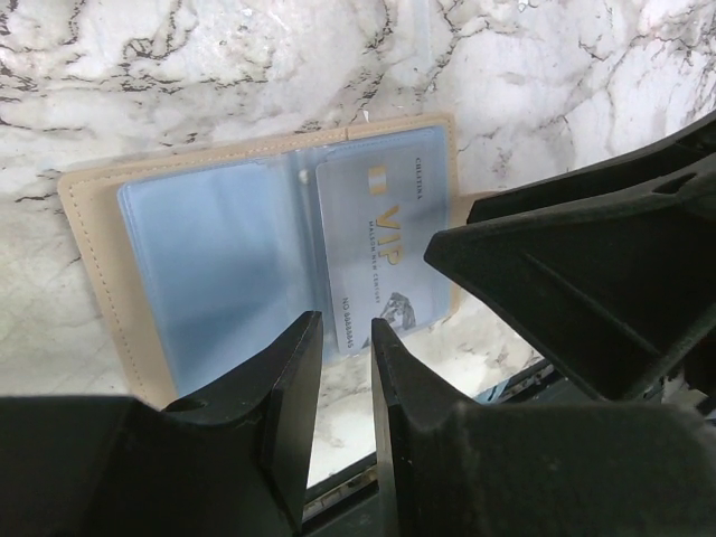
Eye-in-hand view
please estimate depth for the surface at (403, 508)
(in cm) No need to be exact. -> 7 centimeters
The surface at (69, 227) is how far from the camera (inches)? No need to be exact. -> 5 inches
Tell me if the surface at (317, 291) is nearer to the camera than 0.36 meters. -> yes
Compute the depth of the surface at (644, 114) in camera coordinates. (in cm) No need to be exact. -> 29 centimeters
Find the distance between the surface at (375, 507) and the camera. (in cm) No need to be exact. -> 26 centimeters
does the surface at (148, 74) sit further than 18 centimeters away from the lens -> no
